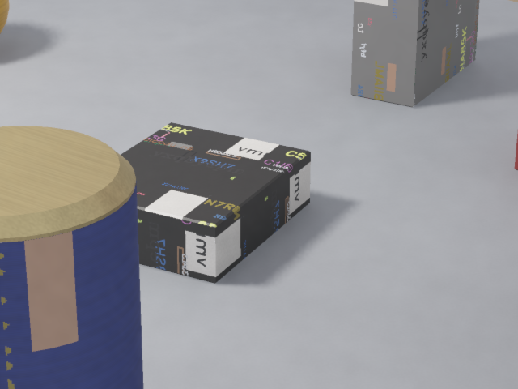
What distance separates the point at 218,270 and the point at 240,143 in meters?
0.08

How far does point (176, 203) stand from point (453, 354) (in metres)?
0.13

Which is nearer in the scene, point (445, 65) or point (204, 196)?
point (204, 196)

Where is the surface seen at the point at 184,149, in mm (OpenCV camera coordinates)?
(-33, -20, 623)

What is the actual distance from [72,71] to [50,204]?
454 mm

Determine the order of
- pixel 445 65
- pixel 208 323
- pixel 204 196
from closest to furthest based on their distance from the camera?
pixel 208 323 → pixel 204 196 → pixel 445 65

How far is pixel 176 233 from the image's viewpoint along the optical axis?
565 mm

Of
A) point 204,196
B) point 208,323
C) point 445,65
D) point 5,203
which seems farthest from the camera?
point 445,65

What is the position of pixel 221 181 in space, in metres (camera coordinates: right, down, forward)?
(-0.016, -0.006, 0.593)

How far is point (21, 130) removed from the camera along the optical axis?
389 mm

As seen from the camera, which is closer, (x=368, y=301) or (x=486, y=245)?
(x=368, y=301)

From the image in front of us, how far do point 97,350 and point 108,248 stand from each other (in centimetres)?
2.8

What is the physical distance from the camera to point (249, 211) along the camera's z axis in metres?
0.58

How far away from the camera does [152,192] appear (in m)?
0.58

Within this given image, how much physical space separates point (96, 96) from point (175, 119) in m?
0.05

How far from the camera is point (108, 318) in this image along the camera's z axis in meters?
0.36

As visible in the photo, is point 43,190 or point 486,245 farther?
point 486,245

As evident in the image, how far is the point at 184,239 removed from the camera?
22.20 inches

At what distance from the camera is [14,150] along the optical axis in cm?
37.6

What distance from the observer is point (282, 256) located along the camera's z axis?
0.59 m

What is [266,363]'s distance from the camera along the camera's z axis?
1.677 feet

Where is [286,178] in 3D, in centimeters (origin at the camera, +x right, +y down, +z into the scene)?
(1.2, -0.7, 60.6)

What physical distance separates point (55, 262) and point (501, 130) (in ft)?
1.35
